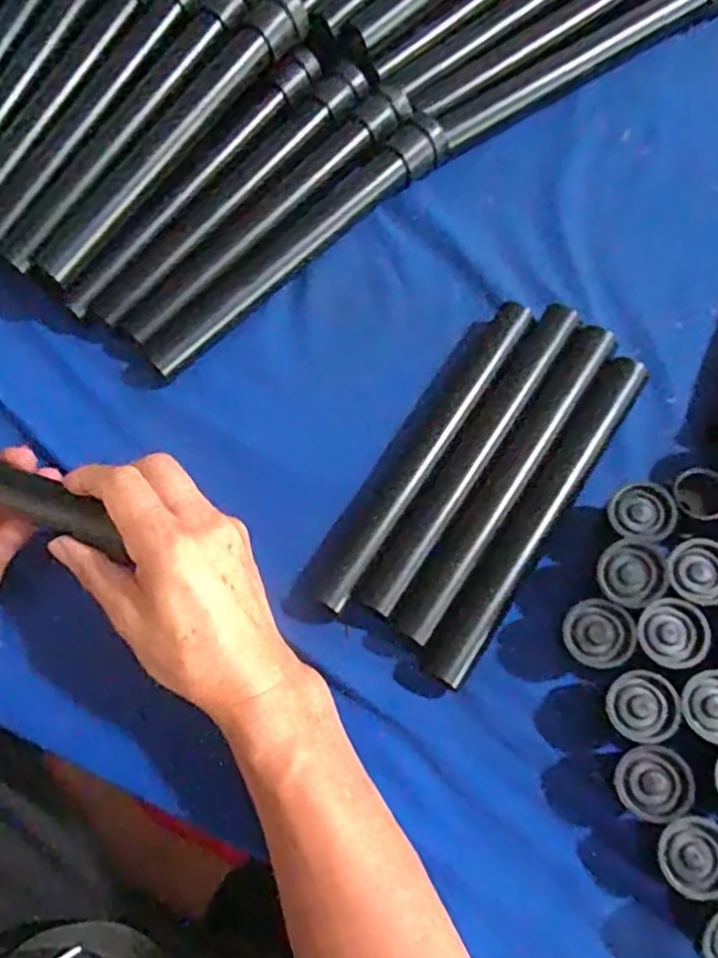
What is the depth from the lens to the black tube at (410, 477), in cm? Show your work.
Edge pixels: (515, 305), (319, 606)
Physical size across the view ≈ 21.4 cm
Apparent size = √((515 − 319)² + (606 − 305)²) = 359 px
Focal length ≈ 680 px
Depth = focal length × physical size ÷ apparent size = 680 × 21.4 ÷ 359 = 40.5 cm
